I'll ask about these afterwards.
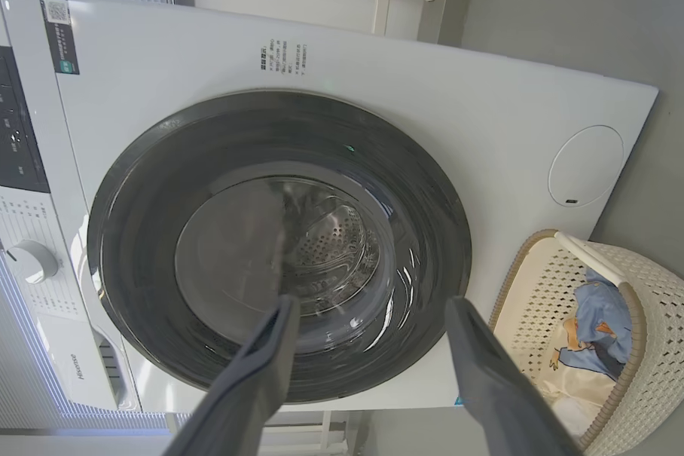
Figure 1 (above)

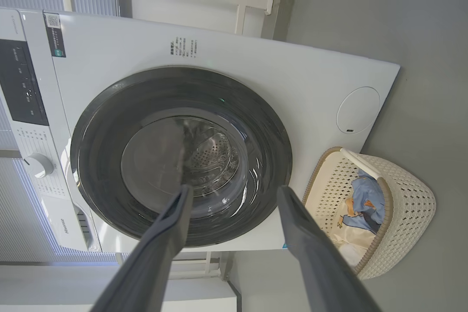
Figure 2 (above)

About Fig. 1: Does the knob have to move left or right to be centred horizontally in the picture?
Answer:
right
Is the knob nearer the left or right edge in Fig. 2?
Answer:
left
